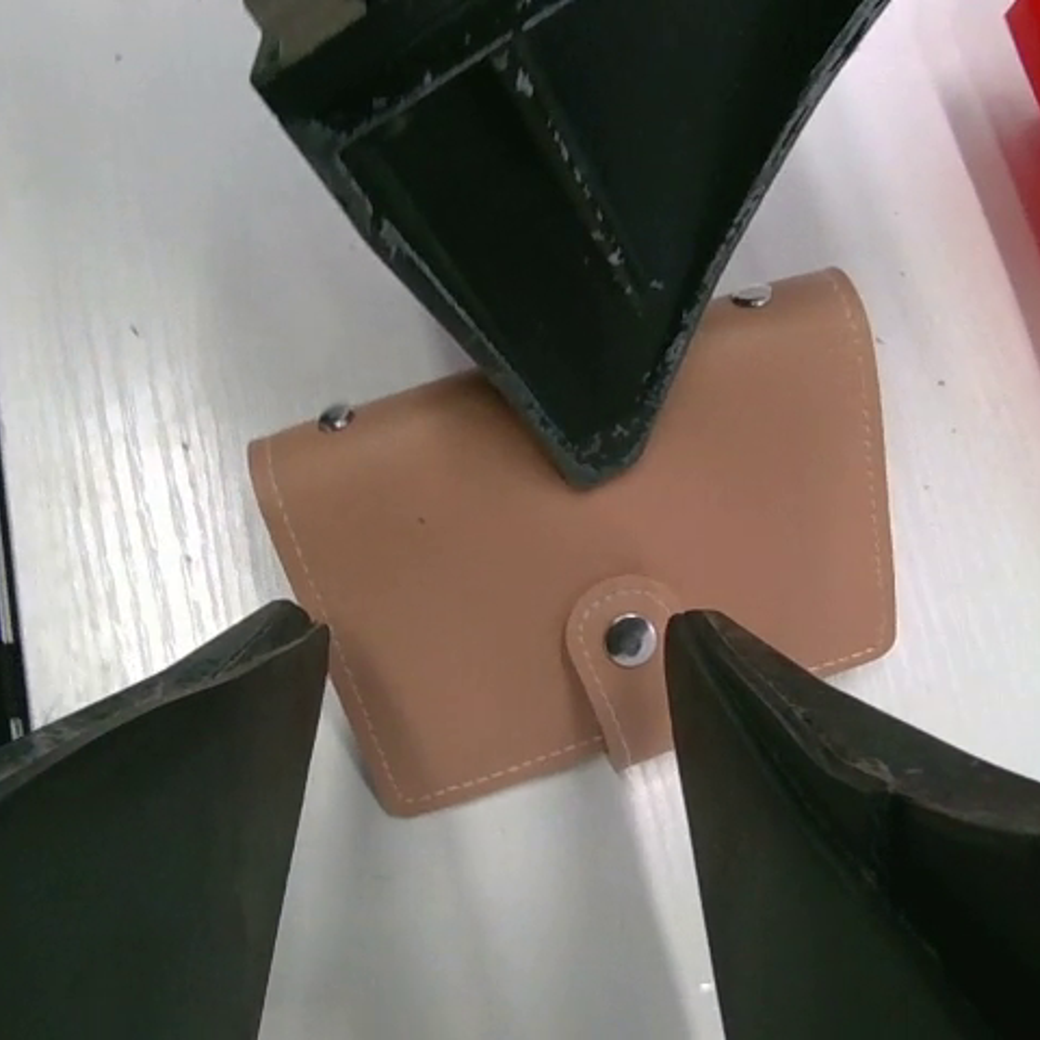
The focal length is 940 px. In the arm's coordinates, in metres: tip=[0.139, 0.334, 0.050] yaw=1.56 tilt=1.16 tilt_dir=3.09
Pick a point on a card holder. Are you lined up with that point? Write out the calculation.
Card holder: pixel (462, 564)
Spot straight below the gripper: (483, 646)
Offset right in the image ~ -0.004 m
Offset up in the image ~ 0.013 m
Image right, in the arm's axes = (cos(yaw), sin(yaw)) = (cos(1.56), sin(1.56)) = (0.011, 1.000)
Image up, in the arm's axes = (-sin(yaw), cos(yaw)) = (-1.000, 0.011)
Move = offset right * image right + offset up * image up = -0.004 * (0.011, 1.000) + 0.013 * (-1.000, 0.011) = (-0.013, -0.004) m
New position = tip + move = (0.139, 0.334) + (-0.013, -0.004) = (0.126, 0.330) m
Length of the move = sqrt((-0.013)**2 + (-0.004)**2) = 0.014 m
Lined up (within 0.02 m)? 0.014 < 0.02, so yes
